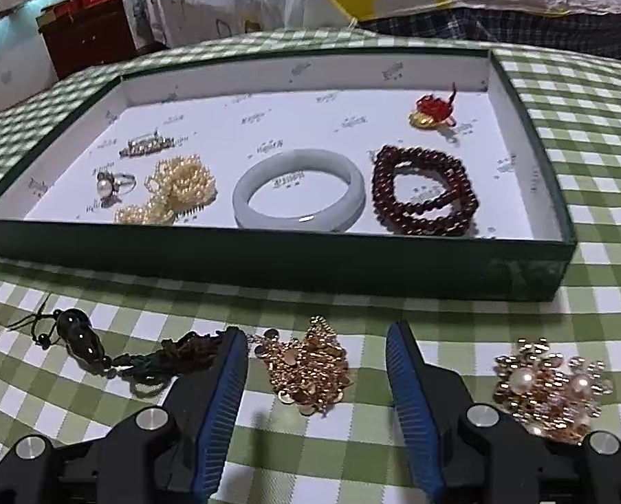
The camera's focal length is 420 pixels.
1. What's the distance to pixel (60, 422) from the camera position?
A) 0.14 m
B) 0.09 m
A
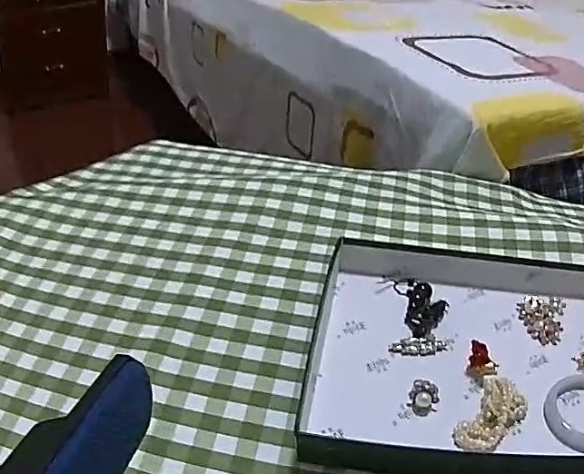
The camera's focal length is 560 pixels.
2. What's the distance to pixel (315, 120) from the camera position?
A) 2.12 m
B) 4.65 m
C) 0.96 m
D) 10.23 m
C
